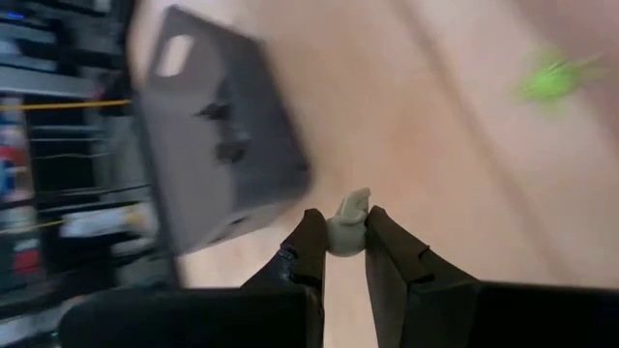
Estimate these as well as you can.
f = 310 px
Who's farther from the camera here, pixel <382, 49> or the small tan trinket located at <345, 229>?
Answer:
pixel <382, 49>
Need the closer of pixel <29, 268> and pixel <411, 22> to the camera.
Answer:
pixel <411, 22>
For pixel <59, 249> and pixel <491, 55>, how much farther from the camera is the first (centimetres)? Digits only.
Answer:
227.1
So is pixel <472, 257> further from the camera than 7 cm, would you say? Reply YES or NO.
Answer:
YES
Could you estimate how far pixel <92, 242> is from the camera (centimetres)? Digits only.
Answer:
263.8
